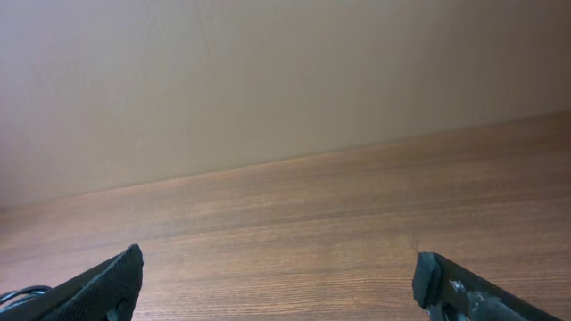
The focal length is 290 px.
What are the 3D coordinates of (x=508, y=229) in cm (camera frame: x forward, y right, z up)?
(32.2, 25.3, -7.9)

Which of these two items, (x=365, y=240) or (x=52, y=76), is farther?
(x=52, y=76)

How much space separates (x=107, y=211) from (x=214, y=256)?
1.174 ft

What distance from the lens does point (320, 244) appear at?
37.3 cm

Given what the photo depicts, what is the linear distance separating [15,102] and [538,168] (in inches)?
40.37

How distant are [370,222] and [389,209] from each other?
3.8 cm

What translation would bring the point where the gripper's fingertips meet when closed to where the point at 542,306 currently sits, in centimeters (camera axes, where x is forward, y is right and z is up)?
(14.8, 21.9, -8.9)

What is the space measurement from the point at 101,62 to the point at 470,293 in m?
0.72

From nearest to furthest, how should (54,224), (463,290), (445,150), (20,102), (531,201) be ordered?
(463,290) < (531,201) < (445,150) < (54,224) < (20,102)

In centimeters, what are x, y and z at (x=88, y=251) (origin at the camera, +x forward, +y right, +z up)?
(48.9, -33.1, -15.8)

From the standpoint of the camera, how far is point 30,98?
65.7cm

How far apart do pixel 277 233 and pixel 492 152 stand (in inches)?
14.68

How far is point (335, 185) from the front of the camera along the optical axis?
1.632 ft

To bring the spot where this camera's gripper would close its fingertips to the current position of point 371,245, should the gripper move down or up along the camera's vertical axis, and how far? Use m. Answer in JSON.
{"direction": "down", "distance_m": 0.070}

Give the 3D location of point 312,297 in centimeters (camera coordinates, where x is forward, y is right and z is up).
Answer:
(30.4, 3.2, -14.5)

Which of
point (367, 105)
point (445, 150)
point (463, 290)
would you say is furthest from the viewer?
point (367, 105)

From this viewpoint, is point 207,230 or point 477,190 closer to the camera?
point 477,190

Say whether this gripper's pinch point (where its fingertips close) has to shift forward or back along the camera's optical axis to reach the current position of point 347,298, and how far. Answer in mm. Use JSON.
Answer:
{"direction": "forward", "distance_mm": 199}

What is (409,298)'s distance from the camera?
0.906 feet

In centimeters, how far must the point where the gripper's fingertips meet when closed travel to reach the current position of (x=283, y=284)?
25.7

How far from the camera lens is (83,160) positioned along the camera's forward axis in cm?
71.5

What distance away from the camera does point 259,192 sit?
537mm

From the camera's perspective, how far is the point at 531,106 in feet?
1.78

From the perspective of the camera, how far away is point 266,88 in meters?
0.58

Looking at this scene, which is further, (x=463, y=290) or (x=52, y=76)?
(x=52, y=76)

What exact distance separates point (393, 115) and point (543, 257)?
13.85 inches

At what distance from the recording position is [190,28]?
1.806ft
